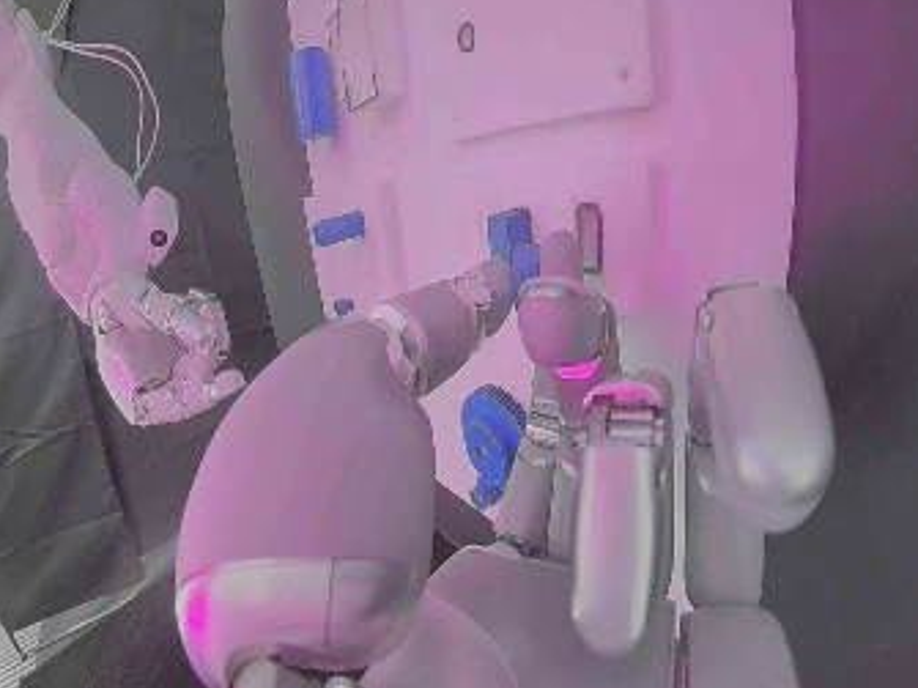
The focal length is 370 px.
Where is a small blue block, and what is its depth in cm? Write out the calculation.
Pixel: (311, 69)
Edge pixels: (307, 48), (318, 137)
Size in pixels = sqrt((318 - 307)**2 + (137 - 48)**2) = 90 px
Physical size ~ 6.2 cm
Depth = focal length * physical size / size in pixels = 370 * 6.2 / 90 = 25.5 cm
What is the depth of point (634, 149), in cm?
13.2
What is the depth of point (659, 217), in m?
0.13
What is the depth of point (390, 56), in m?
0.20
